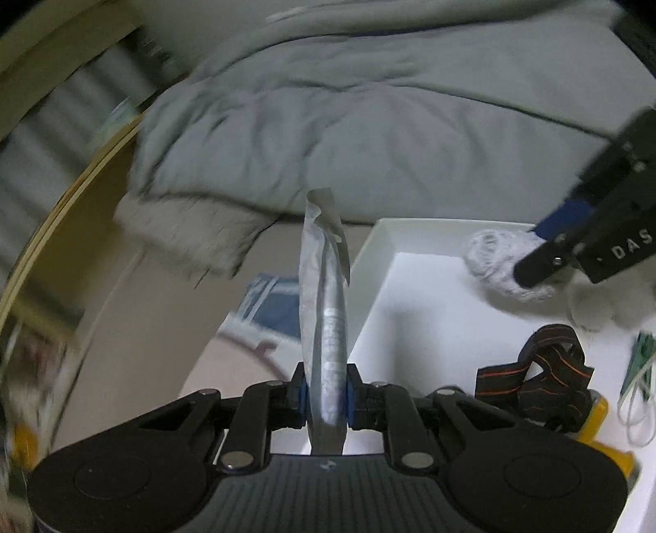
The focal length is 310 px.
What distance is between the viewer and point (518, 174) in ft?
0.76

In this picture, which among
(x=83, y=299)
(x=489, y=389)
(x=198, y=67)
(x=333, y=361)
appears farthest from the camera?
(x=83, y=299)

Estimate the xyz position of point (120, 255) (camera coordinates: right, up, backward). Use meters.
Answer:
(-0.680, 0.143, -0.832)

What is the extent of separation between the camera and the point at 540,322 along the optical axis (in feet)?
0.69

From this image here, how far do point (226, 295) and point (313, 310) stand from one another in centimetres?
38.9

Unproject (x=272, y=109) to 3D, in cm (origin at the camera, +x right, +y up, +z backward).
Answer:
(-8.6, 29.6, -40.6)

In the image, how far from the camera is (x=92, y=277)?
0.82 meters

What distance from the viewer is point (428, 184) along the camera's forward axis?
0.29 meters

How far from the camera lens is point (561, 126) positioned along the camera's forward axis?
190mm

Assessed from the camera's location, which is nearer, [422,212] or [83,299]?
[422,212]

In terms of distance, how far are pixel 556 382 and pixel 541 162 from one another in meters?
0.20

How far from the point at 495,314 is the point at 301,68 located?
45.5 cm

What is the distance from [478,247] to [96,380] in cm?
75.4

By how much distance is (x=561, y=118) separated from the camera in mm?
183

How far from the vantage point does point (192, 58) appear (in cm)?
79.4

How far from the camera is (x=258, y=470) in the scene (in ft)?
0.19

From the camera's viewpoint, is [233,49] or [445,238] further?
[233,49]

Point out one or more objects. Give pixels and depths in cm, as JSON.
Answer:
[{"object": "silver pouch", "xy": [325, 311], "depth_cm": 12.3}]
